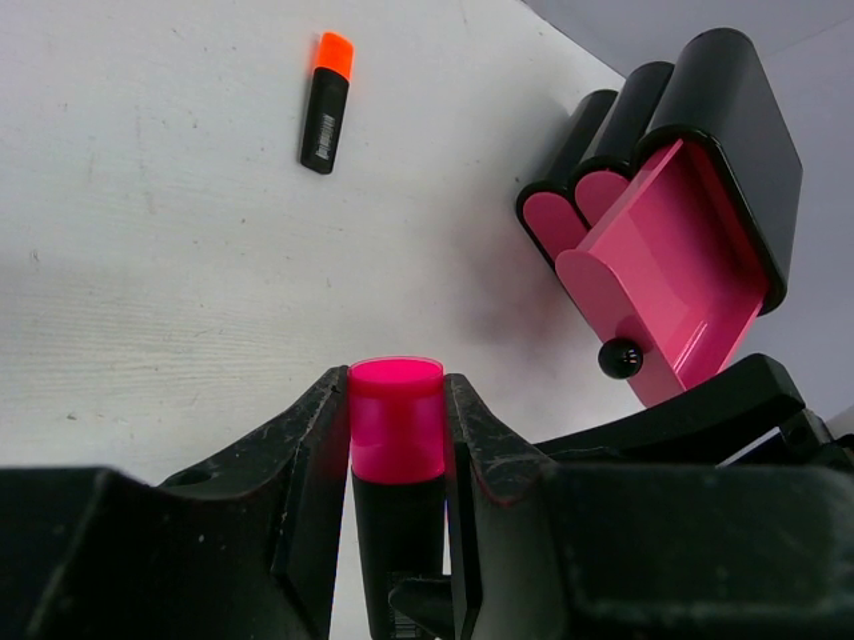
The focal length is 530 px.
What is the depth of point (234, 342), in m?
0.313
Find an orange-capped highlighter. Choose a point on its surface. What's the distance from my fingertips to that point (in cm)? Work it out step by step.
Where the fingertips would meet: at (398, 384), depth: about 14.9 cm
Orange-capped highlighter: at (330, 83), depth: about 36.9 cm
Ahead = object depth - fingertip depth = 36.9 - 14.9 = 22.0 cm
Right of the fingertips: about -5.6 cm
Down from the fingertips: about -18.8 cm
Total distance = sqrt(ahead^2 + right^2 + down^2) = sqrt(22.0^2 + (-5.6)^2 + (-18.8)^2) = 29.5 cm
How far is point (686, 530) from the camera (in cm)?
3.1
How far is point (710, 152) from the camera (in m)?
0.378
